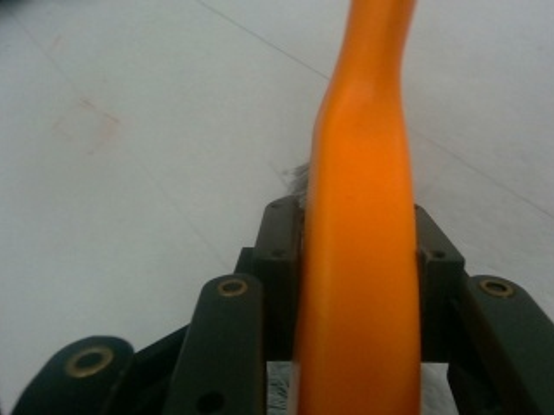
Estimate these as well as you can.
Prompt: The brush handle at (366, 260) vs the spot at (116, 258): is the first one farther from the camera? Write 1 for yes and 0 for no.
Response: 0

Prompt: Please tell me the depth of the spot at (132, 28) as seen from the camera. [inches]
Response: 9.7

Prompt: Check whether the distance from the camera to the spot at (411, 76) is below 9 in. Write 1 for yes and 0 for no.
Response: 1

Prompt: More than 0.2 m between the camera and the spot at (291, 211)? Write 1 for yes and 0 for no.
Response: 0

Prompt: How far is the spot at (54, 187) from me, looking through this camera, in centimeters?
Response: 21.1

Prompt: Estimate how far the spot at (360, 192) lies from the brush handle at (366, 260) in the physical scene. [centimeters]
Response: 1.5

